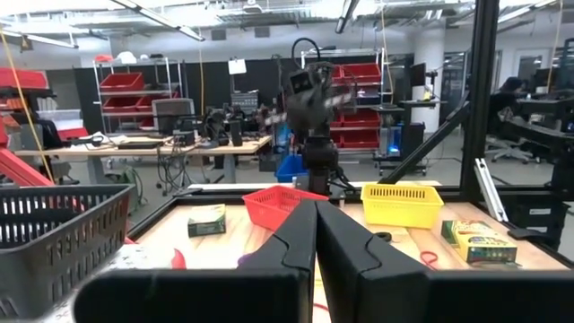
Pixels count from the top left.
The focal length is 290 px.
Question: So how far away from us is the spot at (360, 25) in this picture?
Answer: roughly 453 cm

Question: So how far away from us is the spot at (282, 48) in this picture?
Answer: roughly 460 cm

Question: So how far away from us is the spot at (402, 87) in this picture?
Answer: roughly 433 cm

